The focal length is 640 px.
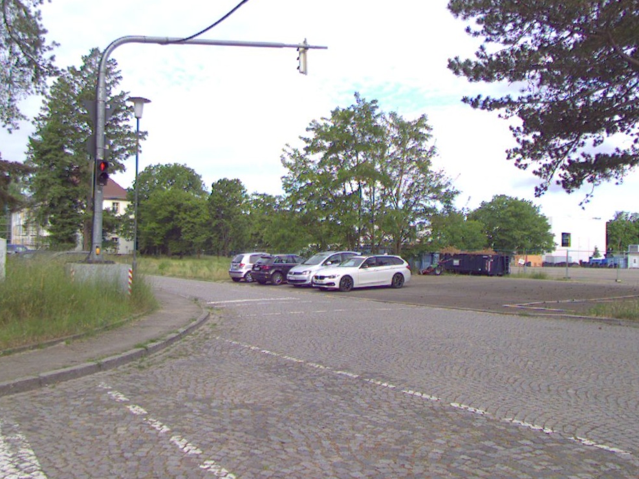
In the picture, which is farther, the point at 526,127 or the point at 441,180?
the point at 441,180

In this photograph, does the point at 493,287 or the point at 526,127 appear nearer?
the point at 526,127

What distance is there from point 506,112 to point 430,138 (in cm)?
2404

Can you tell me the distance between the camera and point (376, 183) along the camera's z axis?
42.7m

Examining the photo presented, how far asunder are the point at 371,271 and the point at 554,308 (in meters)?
10.9

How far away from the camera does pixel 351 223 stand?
39.6 meters

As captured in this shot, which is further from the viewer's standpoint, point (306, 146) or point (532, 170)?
point (306, 146)

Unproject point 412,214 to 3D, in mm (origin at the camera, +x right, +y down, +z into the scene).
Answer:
(5468, -1432, 38834)

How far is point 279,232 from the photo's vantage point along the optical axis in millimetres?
38556

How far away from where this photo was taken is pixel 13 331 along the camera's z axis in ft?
29.6

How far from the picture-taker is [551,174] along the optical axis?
83.2ft

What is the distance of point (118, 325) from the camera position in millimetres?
11850

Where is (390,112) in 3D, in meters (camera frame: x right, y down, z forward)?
(4.45, -7.78, 40.83)

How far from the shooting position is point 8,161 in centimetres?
2625

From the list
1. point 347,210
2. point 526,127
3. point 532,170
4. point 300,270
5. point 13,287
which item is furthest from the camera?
point 347,210

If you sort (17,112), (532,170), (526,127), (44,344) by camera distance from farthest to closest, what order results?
(532,170), (526,127), (17,112), (44,344)

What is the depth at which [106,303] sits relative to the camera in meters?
12.7

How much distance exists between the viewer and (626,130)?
85.6 ft

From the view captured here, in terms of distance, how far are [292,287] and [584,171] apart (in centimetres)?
1173

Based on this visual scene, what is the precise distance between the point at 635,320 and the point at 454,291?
830cm

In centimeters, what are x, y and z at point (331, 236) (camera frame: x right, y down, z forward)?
(60, -18, 3580)

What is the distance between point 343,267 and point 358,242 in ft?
56.3

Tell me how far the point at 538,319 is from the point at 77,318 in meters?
10.1
